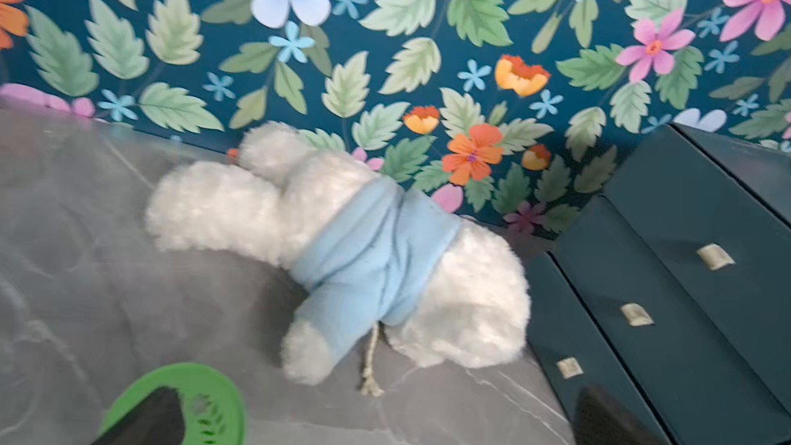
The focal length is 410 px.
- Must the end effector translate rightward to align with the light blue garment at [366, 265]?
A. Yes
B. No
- B. No
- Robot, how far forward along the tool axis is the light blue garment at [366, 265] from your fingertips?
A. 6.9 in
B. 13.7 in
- A. 6.9 in
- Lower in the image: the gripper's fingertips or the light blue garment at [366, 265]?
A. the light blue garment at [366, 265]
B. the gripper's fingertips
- B. the gripper's fingertips
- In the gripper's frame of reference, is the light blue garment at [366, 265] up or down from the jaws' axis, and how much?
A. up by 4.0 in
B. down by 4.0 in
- B. down by 4.0 in
